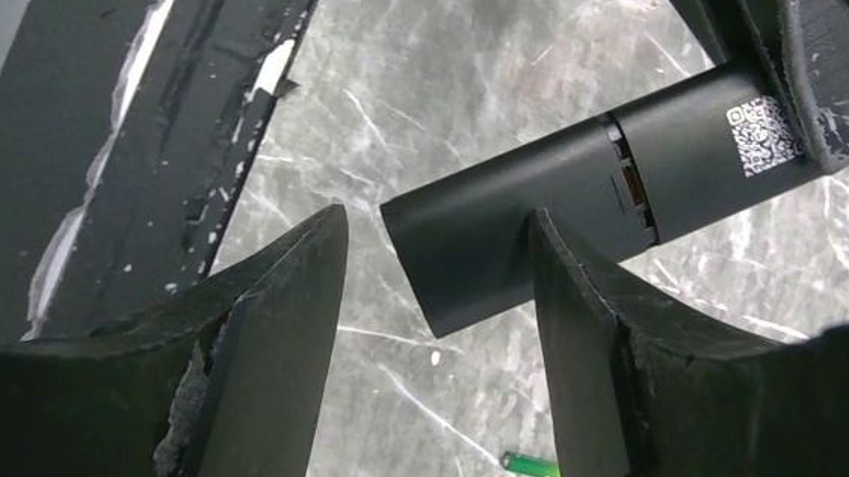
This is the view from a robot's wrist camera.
Q1. What's the straight-line gap from fingertip to the green-yellow cylindrical battery at (514, 462)? Use centimeters.
A1. 26.7 centimeters.

